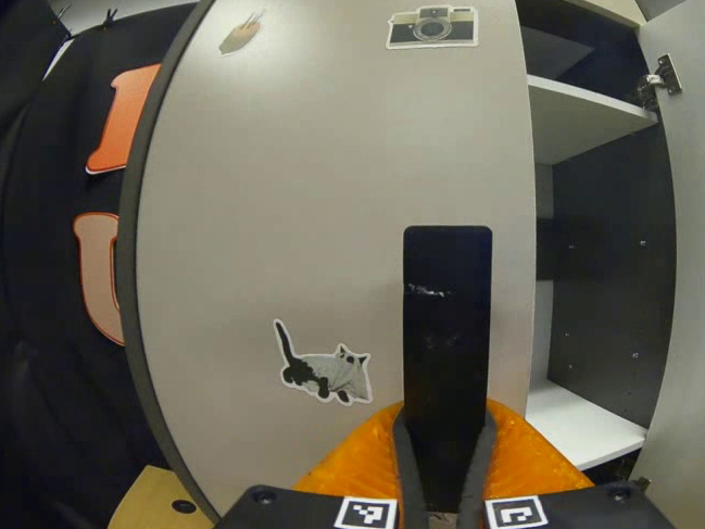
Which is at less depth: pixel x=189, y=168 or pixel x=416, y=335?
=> Pixel x=416, y=335.
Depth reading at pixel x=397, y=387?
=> 15.9 centimeters.
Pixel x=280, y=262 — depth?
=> 15.7 centimeters.
